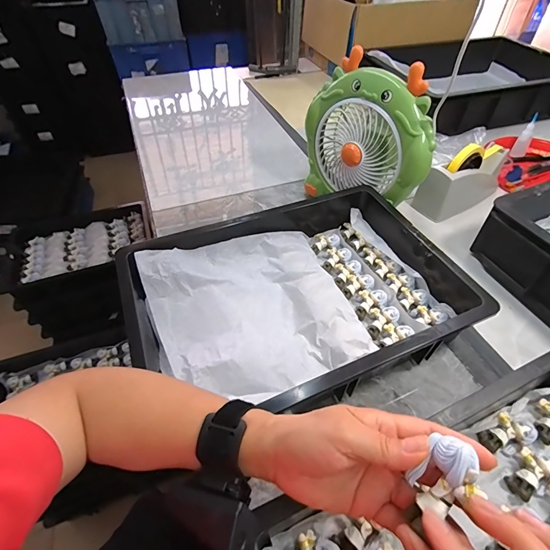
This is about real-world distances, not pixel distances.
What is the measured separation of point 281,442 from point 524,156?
3.055 feet

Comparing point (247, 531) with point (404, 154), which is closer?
point (247, 531)

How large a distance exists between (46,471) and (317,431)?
196mm

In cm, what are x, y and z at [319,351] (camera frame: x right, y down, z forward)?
(6.1, 10.5, 46.1)

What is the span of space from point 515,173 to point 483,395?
0.619 metres

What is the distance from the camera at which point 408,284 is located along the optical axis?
0.527 meters

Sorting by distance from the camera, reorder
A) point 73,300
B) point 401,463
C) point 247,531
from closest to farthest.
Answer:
point 401,463
point 247,531
point 73,300

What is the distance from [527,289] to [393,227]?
0.227 meters

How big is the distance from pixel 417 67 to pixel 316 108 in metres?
0.191

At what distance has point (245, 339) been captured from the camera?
0.430 meters

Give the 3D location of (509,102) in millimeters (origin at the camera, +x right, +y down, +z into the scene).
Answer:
(620, -456, 849)

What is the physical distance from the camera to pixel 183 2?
6.803 ft

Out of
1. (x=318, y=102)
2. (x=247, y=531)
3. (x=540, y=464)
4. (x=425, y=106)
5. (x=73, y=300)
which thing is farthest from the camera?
(x=73, y=300)

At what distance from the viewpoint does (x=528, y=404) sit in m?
0.419

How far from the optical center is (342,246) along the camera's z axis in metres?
0.586

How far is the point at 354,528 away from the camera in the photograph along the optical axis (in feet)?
1.096

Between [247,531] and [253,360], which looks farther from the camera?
[253,360]

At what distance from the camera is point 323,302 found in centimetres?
49.1

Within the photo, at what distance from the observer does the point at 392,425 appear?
239 mm

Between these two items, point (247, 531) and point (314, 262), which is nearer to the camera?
point (247, 531)

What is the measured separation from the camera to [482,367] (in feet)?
1.535

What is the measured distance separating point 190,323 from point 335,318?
202 millimetres

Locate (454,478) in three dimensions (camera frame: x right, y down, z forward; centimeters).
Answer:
(10.7, 12.1, 20.2)
